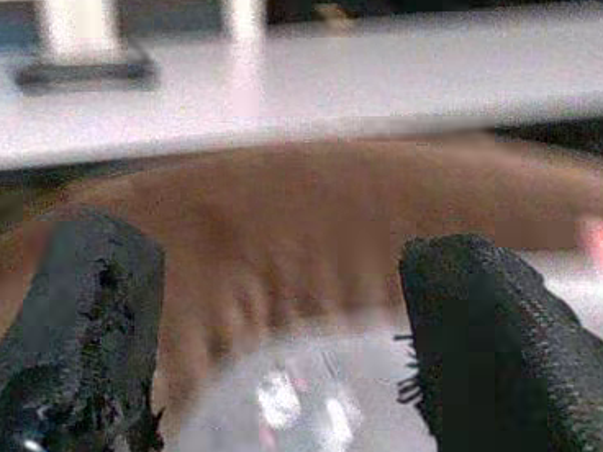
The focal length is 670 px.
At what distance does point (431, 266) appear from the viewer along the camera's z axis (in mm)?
95

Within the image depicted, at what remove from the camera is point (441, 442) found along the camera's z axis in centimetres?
8.9

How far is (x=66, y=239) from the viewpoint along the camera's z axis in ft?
0.261

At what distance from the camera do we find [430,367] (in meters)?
0.093

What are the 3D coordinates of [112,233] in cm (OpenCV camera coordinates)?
(-2.4, 0.1, 8.2)

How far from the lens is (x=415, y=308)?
10.0cm

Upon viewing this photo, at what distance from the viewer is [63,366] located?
0.062 meters

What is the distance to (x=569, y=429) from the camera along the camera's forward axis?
0.212 feet

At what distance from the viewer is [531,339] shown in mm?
72

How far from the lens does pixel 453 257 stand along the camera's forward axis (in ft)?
0.300
